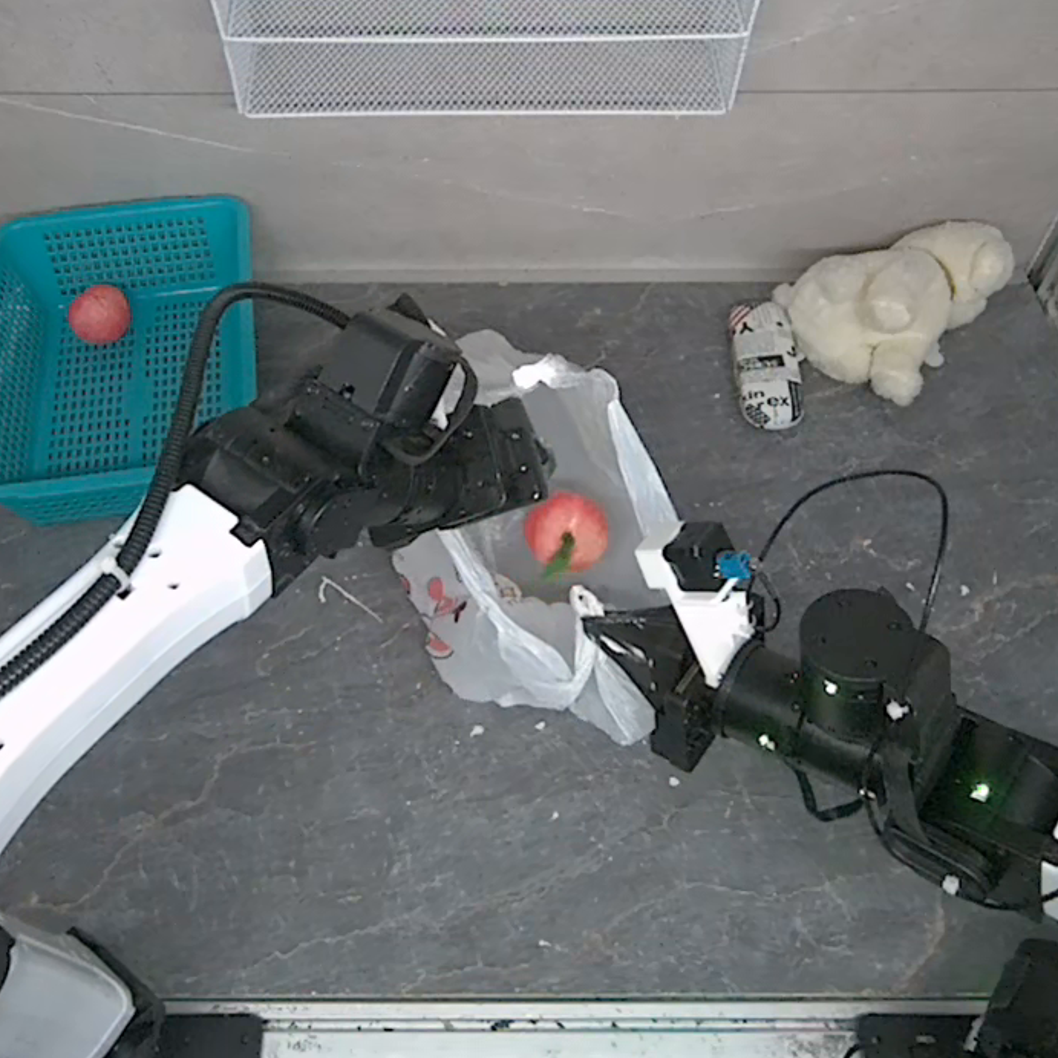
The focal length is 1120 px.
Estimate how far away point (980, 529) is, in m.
1.031
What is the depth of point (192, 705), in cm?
92.9
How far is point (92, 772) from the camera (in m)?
0.898
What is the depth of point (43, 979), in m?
0.555
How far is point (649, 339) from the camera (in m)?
1.187
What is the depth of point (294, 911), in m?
0.827
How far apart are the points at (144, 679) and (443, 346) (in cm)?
22.0
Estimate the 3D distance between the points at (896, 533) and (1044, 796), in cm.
49.1
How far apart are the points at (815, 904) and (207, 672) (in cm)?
51.1
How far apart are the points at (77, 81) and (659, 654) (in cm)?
77.4
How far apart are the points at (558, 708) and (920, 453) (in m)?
0.536
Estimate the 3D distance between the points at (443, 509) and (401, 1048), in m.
0.399
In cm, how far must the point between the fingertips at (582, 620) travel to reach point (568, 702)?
5.8
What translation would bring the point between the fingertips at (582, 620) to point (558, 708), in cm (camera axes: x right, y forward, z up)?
-1.5, 1.6, -6.2
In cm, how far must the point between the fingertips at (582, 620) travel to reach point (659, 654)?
7.8
